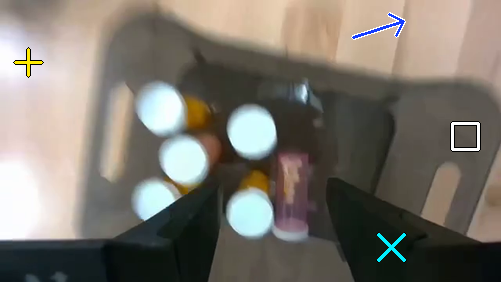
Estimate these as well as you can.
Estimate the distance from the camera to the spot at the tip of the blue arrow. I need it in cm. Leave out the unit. 18.7
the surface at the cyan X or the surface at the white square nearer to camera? surface at the cyan X
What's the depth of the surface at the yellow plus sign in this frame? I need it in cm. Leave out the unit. 20.9
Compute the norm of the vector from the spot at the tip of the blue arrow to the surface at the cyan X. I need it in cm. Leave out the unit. 18.6
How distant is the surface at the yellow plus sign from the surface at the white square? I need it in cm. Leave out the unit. 35.9
